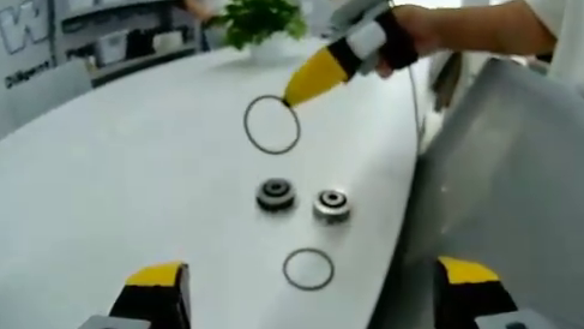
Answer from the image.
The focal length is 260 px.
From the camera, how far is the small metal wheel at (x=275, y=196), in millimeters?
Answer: 265
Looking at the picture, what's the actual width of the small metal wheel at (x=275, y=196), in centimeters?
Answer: 4.1
